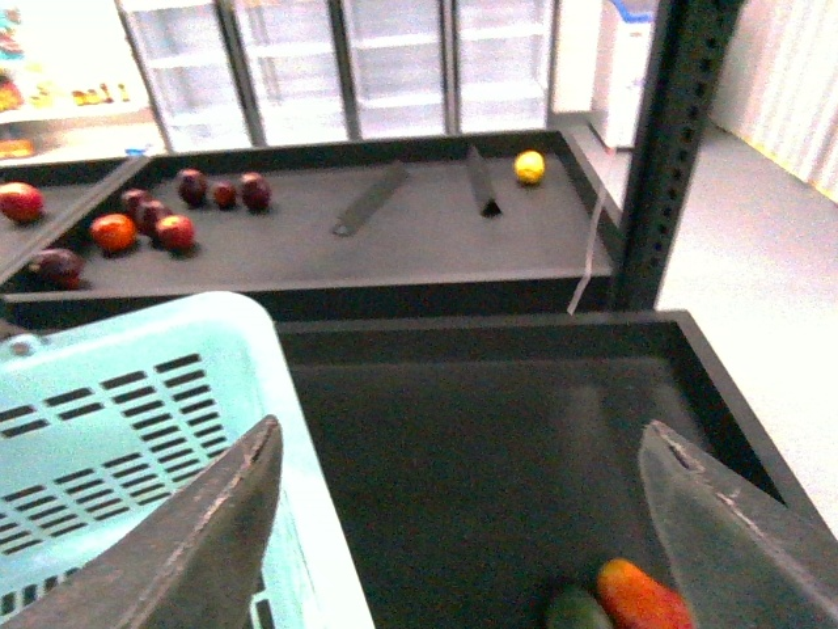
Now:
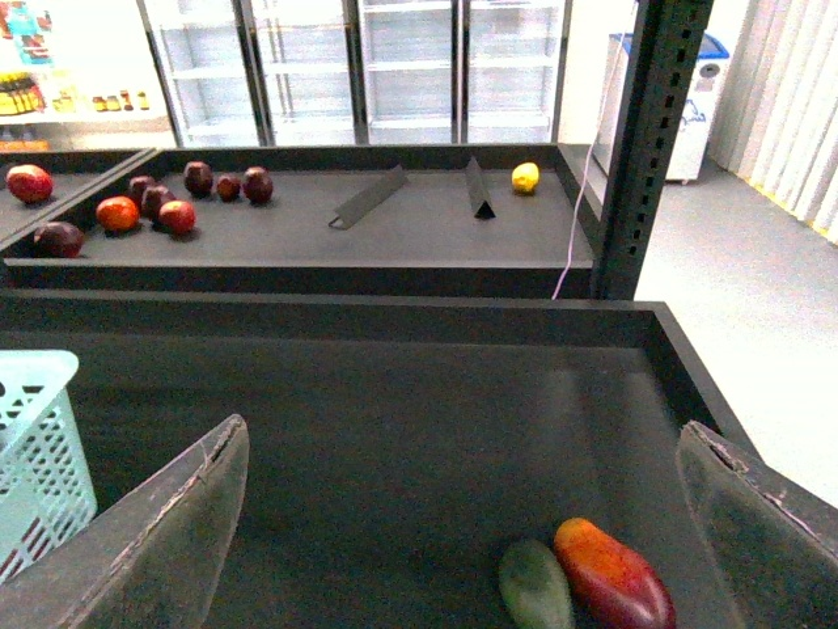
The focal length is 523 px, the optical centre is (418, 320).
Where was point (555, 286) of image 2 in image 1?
[573, 294]
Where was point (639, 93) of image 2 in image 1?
[661, 103]
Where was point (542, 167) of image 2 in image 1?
[545, 154]
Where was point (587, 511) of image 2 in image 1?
[626, 548]
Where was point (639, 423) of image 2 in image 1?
hidden
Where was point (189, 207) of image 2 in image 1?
[187, 222]
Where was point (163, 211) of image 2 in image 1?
[160, 228]
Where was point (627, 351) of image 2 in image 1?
[653, 362]
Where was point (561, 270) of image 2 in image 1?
[578, 279]
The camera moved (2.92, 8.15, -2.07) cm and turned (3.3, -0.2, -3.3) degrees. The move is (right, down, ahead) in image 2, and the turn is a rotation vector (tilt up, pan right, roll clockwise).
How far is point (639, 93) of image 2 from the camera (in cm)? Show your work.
In image 1: (661, 103)
Lens distortion: small
With the camera's turn undone = (661, 103) rotated by (-3.3, 0.2, 3.3) degrees = (669, 151)
Disparity in y = 151 - 93 = 58 px
Pixels from centre = 151 - 320 = -169 px
Depth = (focal length * move down - pixels from centre * move ahead) / disparity = (523 * 8.15 - (-169) * (-2.07)) / 58 = (4262.45 - 349.83) / 58 = 3912.62 / 58 = 67.5 cm
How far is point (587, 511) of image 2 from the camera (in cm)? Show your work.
In image 1: (626, 548)
Lens distortion: small
With the camera's turn undone = (626, 548) rotated by (-3.3, 0.2, 3.3) degrees = (619, 597)
Disparity in y = 597 - 511 = 86 px
Pixels from centre = 597 - 320 = 277 px
Depth = (focal length * move down - pixels from centre * move ahead) / disparity = (523 * 8.15 - 277 * (-2.07)) / 86 = (4262.45 - (-573.39)) / 86 = 4835.84 / 86 = 56.2 cm
